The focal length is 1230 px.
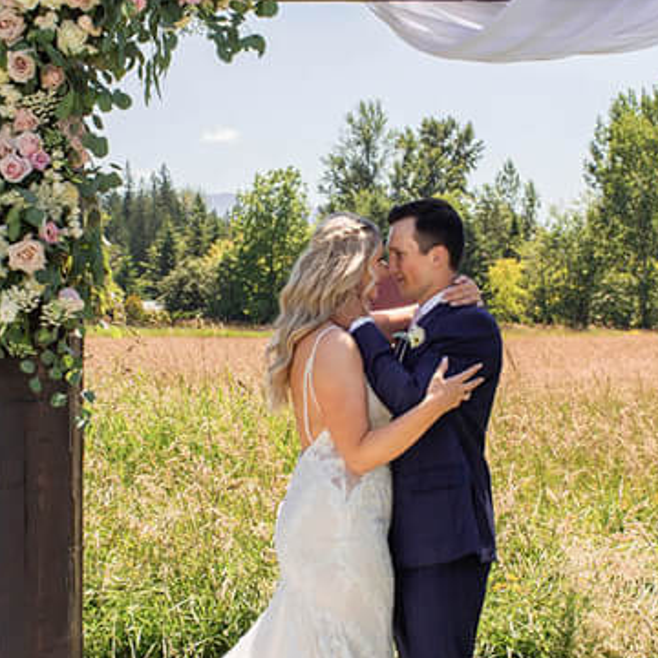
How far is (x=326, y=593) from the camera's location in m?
3.41

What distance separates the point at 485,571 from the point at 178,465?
3318 mm

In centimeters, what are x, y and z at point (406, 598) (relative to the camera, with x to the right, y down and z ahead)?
(22, 75, 339)

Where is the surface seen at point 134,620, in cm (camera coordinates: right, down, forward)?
(-87, 131, 549)

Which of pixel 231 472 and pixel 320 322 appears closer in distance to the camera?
pixel 320 322

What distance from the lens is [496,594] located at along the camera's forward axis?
5.62 meters

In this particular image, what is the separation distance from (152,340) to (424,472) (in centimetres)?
724

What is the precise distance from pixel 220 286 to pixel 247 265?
1.66 meters

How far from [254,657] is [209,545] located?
2.34 m

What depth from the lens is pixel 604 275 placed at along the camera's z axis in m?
26.8

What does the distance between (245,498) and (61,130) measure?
9.12 feet

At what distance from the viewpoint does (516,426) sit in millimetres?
7318

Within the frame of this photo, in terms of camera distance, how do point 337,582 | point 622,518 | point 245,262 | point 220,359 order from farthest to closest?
1. point 245,262
2. point 220,359
3. point 622,518
4. point 337,582

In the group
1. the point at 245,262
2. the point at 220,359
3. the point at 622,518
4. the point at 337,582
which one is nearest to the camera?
the point at 337,582

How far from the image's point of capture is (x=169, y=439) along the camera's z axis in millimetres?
7130

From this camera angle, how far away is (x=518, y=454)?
7.04 metres

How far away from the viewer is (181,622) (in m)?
5.46

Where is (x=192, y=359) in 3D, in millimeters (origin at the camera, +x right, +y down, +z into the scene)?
(-958, 217, 8751)

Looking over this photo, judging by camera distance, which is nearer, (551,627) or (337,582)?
(337,582)

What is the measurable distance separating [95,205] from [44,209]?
0.19m

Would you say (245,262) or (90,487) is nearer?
(90,487)

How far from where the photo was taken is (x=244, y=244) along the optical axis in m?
22.3

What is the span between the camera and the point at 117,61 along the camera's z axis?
372 centimetres
